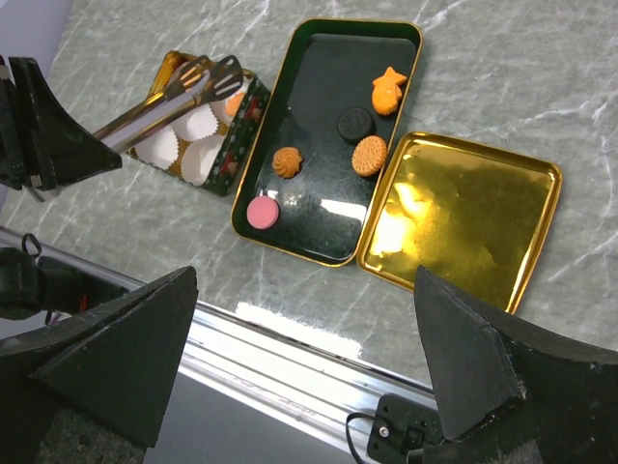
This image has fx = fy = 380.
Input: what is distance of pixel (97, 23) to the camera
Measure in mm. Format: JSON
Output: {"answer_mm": 721}
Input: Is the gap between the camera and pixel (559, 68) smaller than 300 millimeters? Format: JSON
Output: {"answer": false}
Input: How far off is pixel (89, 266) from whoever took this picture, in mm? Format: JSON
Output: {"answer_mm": 614}
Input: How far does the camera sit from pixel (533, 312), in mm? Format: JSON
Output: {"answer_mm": 380}
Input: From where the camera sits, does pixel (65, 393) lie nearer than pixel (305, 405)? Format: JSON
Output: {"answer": true}
